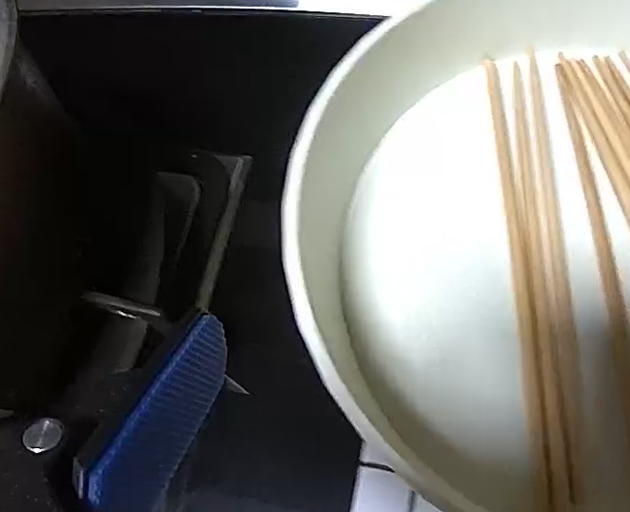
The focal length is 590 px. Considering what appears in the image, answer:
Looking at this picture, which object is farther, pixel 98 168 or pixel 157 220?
pixel 98 168

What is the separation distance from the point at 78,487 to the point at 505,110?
0.27 meters

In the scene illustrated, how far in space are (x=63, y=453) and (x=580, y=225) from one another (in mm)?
238

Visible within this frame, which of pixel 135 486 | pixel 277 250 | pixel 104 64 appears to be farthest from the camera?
pixel 104 64

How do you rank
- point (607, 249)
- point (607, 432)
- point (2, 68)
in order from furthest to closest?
point (607, 249) → point (607, 432) → point (2, 68)

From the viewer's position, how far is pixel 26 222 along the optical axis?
0.668 ft

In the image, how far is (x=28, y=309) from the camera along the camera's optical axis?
21.6cm

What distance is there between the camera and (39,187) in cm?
21.0

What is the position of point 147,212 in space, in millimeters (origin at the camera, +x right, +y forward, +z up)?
(-79, 266, 18)

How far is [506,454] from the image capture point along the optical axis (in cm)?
21.3

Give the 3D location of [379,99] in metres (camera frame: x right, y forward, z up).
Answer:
(0.030, 0.269, 0.074)

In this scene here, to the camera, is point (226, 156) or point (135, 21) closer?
point (226, 156)

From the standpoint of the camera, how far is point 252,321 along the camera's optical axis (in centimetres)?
28.3

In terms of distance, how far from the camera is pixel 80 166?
0.25m

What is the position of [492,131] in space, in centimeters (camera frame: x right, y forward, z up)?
(8.9, 28.0, 6.2)

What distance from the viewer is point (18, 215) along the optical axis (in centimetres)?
19.8

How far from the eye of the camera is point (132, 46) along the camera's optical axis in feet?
1.30

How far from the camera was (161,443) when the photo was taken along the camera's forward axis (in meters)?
0.09

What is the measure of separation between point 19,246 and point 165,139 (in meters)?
0.16

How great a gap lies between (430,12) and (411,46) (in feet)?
0.06

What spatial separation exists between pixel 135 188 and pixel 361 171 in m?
0.11

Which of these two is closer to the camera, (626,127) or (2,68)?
(2,68)

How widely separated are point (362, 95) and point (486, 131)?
7.1 centimetres
